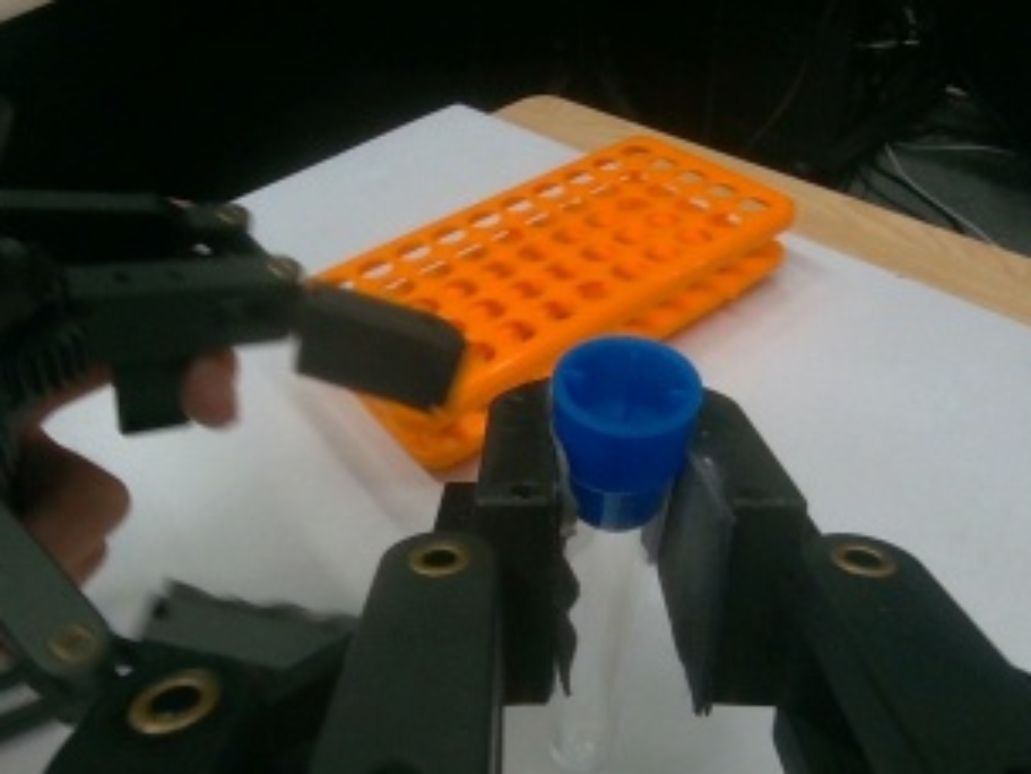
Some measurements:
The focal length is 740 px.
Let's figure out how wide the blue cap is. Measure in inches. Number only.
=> 0.6
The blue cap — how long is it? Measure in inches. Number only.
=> 0.9
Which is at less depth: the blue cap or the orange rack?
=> blue cap
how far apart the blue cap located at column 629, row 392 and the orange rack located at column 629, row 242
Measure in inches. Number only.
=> 12.1
